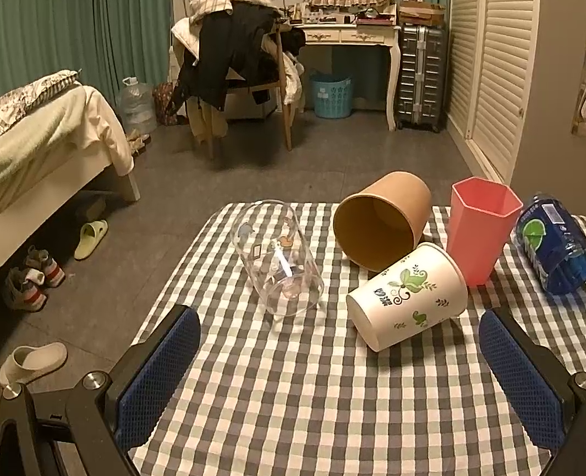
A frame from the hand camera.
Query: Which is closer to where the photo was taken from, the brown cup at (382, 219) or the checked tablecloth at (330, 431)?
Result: The checked tablecloth, I think.
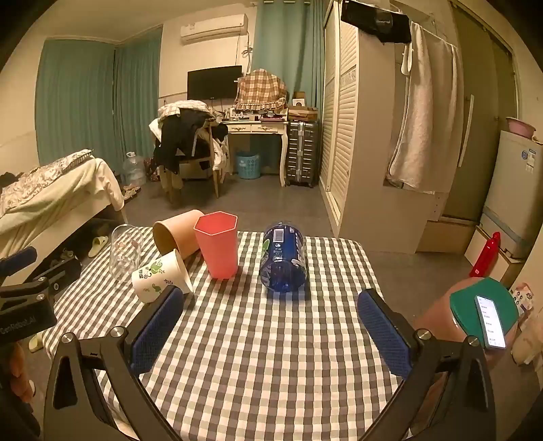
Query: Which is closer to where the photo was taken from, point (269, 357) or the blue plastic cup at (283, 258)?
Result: Point (269, 357), I think.
